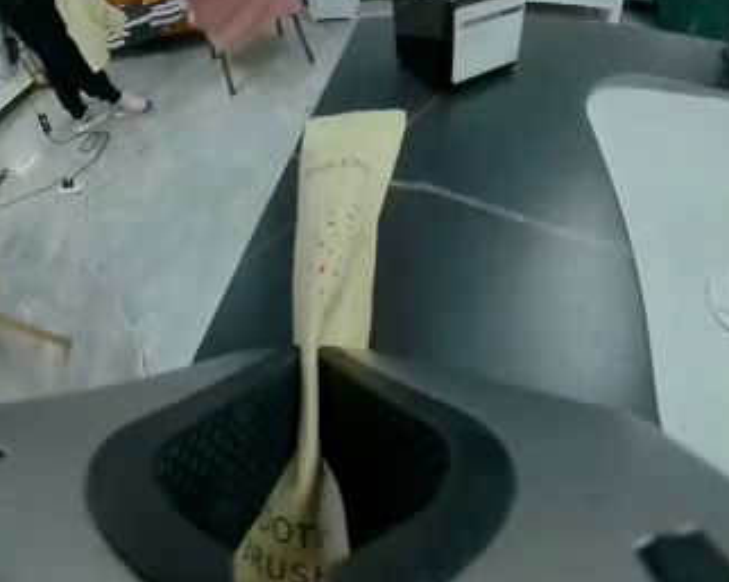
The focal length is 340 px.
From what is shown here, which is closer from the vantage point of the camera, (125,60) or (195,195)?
(195,195)

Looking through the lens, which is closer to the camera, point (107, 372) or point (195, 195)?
point (107, 372)

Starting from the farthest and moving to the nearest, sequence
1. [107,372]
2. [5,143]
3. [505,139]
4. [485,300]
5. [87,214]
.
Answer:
[5,143], [87,214], [107,372], [505,139], [485,300]

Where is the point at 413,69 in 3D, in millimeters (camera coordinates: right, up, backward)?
(43, 162, -219)

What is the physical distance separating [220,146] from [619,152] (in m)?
1.580

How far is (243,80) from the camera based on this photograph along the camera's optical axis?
5.382 feet

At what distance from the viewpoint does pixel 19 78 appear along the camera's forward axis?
73.88 inches

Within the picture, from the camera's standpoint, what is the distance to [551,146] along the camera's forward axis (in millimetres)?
187

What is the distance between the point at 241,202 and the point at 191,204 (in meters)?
0.228

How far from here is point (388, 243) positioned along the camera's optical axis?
172mm

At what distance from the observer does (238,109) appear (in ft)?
4.929

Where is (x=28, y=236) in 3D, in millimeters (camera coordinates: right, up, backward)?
(-1657, 139, -1214)

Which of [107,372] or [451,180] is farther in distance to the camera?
[107,372]

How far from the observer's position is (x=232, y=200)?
1238mm

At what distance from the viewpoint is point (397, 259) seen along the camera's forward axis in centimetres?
16.8

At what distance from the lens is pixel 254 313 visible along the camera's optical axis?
170mm

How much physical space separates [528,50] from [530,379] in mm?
252

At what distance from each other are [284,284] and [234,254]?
3.444 ft

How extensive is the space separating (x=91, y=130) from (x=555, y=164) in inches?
97.85

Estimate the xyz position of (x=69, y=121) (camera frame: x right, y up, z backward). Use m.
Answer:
(-2.139, 1.085, -1.673)

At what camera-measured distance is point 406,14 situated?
0.185 metres

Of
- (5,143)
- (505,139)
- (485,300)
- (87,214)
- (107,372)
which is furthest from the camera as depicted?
(5,143)

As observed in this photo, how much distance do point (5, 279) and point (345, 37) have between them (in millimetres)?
2393
